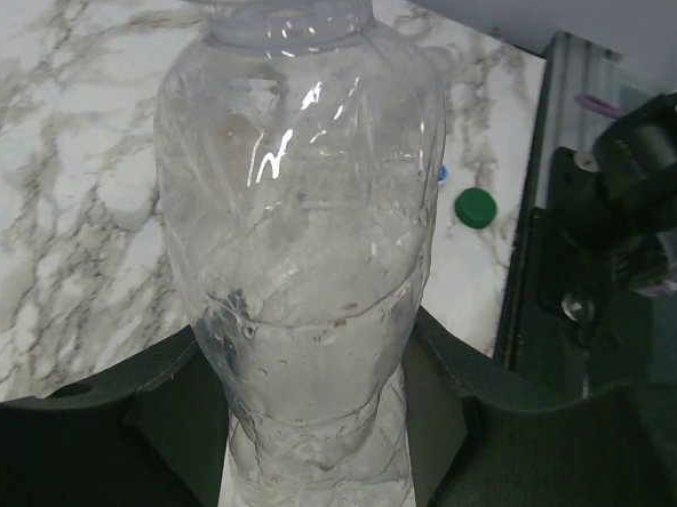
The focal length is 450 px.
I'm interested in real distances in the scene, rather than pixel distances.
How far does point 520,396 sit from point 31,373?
33.0 cm

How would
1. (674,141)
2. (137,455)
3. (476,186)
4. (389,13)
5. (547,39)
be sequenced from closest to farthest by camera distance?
(137,455) → (674,141) → (476,186) → (389,13) → (547,39)

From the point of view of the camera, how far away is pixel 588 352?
1.272 ft

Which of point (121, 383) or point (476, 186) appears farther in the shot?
point (476, 186)

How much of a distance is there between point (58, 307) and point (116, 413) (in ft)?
1.007

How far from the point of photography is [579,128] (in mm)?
516

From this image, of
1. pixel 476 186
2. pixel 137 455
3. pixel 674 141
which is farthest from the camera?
pixel 476 186

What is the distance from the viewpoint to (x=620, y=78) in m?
0.577

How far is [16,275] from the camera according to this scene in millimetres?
322

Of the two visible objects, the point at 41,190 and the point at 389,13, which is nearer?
the point at 41,190

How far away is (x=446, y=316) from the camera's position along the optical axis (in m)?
0.378

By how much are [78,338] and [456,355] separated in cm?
30.3

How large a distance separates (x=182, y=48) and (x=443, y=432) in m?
0.470

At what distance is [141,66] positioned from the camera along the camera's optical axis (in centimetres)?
42.9

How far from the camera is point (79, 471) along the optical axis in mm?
56

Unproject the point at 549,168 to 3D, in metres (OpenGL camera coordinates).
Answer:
(0.225, 0.091, -0.474)

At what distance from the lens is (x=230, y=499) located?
11.39 inches

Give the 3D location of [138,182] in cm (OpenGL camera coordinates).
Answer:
(-16.7, 6.0, -37.4)

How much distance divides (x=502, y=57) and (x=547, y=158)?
159 mm

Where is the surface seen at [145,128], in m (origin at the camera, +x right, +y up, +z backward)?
(-0.173, 0.112, -0.399)

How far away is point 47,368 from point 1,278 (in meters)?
0.078

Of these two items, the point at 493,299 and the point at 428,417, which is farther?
the point at 493,299

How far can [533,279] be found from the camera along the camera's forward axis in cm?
40.5
